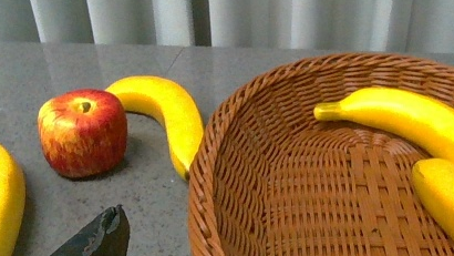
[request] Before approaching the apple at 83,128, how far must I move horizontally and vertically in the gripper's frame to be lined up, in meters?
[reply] Go 0.144 m left and 0.109 m down.
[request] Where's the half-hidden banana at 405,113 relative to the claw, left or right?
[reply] Should be right.
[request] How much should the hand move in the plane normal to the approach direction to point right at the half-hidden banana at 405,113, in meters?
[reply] Shift 0.117 m right and 0.116 m down.
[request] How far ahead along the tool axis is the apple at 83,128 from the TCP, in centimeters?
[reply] 21.4 cm more.
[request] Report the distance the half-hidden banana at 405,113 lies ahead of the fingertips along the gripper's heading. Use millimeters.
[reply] Roughly 251 mm.
